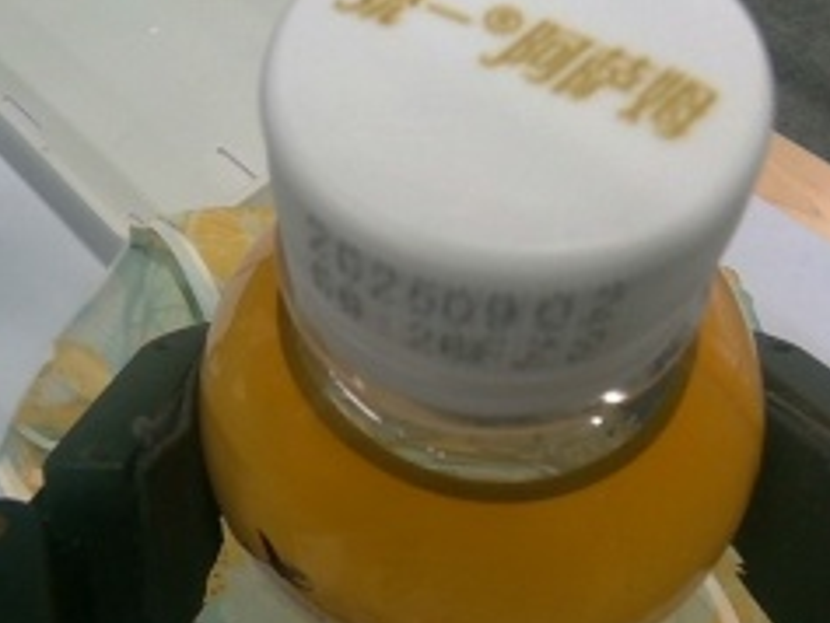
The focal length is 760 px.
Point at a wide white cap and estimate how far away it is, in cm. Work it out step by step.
Location: (520, 71)
Edges: (271, 166), (758, 166)
Size in pixels = 758 - 271 = 487 px
Actual size ≈ 3.2 cm
Depth = focal length × actual size / size in pixels = 760 × 3.2 / 487 = 5.0 cm
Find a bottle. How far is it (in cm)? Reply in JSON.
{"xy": [485, 418], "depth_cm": 6.1}
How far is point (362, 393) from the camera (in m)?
0.064
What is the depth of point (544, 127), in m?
0.050
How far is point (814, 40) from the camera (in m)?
1.323
